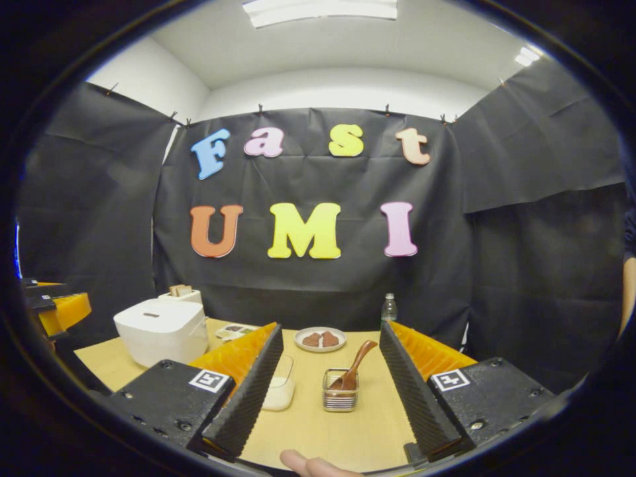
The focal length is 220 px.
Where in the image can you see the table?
[109,362]

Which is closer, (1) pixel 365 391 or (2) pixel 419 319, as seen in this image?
(1) pixel 365 391

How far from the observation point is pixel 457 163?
103.7 centimetres

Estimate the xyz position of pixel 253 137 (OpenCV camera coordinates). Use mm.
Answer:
(-379, -658, 1064)

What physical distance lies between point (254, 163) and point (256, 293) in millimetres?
767

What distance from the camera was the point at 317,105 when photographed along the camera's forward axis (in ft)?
3.809

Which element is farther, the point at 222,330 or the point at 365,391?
the point at 222,330

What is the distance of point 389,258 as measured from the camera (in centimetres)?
98.5

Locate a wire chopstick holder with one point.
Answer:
[340,399]

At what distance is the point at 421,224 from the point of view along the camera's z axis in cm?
98.9

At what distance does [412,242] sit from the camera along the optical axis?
0.984 m

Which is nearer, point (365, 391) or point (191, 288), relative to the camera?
point (365, 391)

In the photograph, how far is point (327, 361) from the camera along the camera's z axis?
0.594 m

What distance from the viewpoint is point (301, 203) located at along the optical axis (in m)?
1.053

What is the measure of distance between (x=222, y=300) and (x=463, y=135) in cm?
181.0

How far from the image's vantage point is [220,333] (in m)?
0.733

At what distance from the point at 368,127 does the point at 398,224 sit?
2.363 feet

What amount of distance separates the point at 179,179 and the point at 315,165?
78.3 centimetres

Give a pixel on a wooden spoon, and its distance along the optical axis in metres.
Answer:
[356,364], 0.399 metres

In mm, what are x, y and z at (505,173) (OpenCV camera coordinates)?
(908, -374, 692)
